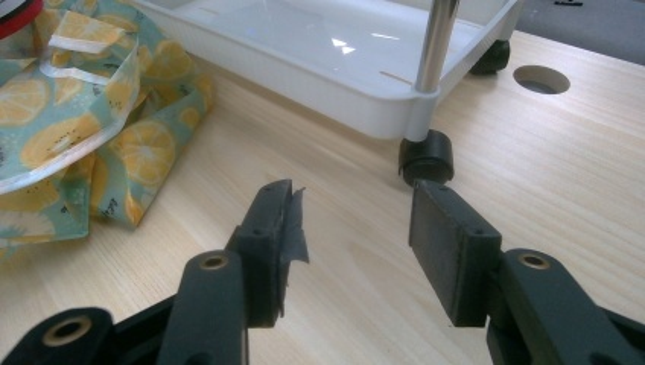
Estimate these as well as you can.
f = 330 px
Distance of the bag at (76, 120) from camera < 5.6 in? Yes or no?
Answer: No.
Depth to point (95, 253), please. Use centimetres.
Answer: 21.1
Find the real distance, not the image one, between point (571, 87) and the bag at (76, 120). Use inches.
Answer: 15.4
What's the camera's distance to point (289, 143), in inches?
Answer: 10.5
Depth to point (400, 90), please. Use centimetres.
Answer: 24.9
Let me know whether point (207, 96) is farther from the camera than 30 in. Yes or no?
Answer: No.
